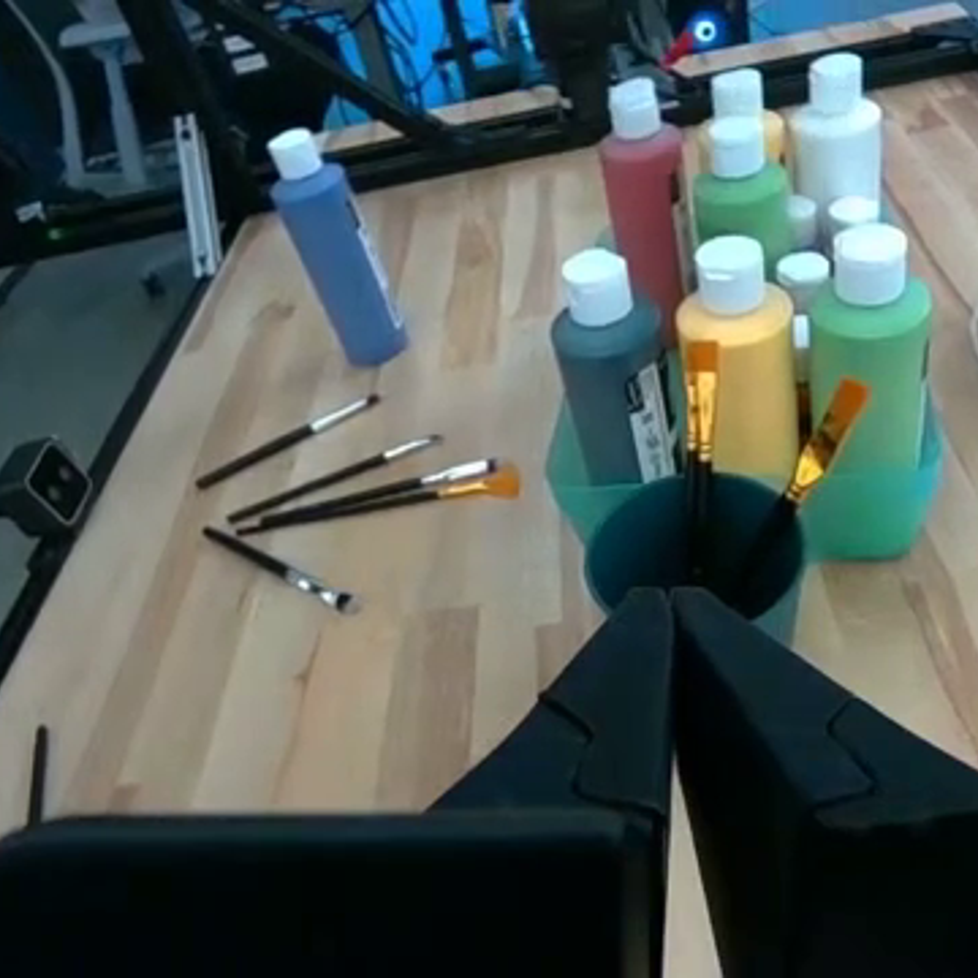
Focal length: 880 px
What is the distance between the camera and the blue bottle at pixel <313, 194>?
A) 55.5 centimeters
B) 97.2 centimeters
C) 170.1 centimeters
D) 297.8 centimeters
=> A
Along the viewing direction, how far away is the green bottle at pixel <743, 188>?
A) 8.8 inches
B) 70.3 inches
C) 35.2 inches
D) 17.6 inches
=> D
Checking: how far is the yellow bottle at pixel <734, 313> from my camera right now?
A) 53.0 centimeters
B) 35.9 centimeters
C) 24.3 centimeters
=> B
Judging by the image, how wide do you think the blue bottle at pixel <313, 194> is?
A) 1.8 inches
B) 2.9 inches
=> A
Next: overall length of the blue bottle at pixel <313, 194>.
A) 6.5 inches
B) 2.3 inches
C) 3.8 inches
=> A
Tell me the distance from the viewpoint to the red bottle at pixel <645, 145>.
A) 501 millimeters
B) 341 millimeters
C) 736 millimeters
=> A
